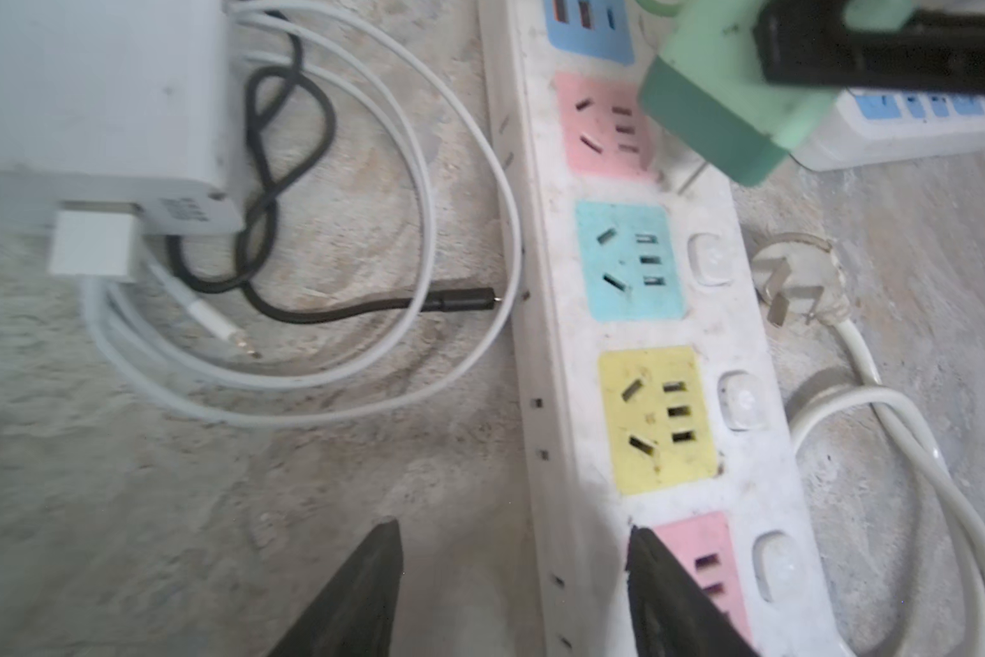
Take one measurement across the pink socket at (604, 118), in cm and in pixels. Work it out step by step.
Real size: about 3.4 cm
Endpoints: (597, 77), (615, 178)
Size in the image = sqrt((615 - 597)^2 + (178 - 77)^2) = 103 px
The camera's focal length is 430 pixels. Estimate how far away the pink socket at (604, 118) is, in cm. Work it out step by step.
Depth = focal length * real size / size in the image = 430 * 3.4 / 103 = 14.2 cm
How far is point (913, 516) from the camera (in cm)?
18.7
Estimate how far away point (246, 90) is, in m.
0.126
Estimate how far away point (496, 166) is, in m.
0.124
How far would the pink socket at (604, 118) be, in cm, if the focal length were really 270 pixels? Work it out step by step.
Depth = focal length * real size / size in the image = 270 * 3.4 / 103 = 8.9 cm
